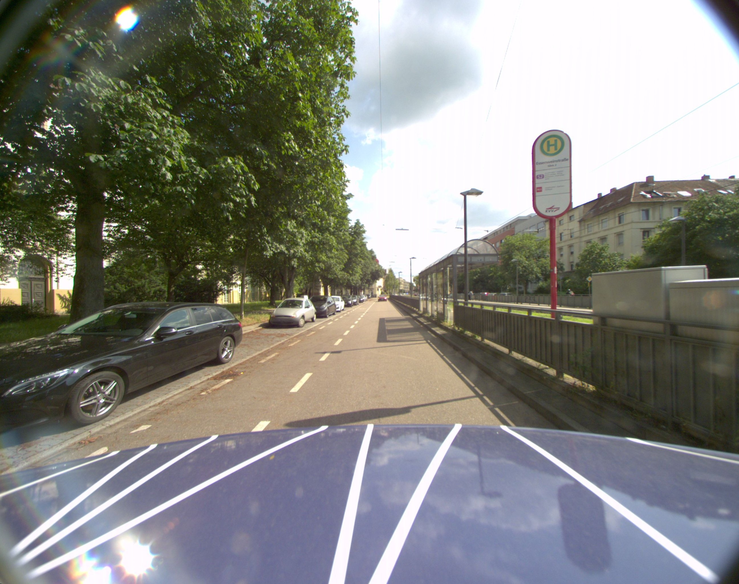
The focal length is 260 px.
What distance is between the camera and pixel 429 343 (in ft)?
27.9

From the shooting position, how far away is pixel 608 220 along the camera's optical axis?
45.3m

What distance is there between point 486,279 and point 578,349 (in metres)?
69.4

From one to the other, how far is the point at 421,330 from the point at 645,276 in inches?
1161

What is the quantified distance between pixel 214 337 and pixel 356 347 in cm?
399

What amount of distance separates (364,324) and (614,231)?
52.6m

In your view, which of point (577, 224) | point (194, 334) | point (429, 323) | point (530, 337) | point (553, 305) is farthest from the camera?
point (577, 224)

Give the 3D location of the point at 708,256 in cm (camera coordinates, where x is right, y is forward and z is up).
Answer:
(2619, 2016, 296)

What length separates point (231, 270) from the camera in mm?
24681

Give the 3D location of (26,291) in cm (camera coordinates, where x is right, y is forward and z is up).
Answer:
(-2610, 1964, 26)

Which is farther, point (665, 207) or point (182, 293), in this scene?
point (665, 207)

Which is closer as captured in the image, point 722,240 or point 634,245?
point 722,240

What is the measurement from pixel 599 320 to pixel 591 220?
62199 millimetres

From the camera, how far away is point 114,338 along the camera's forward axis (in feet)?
16.7

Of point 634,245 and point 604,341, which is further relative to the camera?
point 634,245

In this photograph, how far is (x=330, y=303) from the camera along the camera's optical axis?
18.7 m

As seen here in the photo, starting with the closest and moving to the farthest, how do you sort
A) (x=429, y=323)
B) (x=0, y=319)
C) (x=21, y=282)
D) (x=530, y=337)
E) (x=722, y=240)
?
(x=530, y=337)
(x=429, y=323)
(x=0, y=319)
(x=21, y=282)
(x=722, y=240)

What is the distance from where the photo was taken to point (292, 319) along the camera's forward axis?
1223 centimetres

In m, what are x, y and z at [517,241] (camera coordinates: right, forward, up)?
(26.72, 47.35, 9.81)

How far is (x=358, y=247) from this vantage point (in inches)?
1441

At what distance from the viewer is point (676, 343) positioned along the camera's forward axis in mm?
2202

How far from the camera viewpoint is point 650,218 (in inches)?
1612

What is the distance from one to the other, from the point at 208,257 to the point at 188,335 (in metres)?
15.5
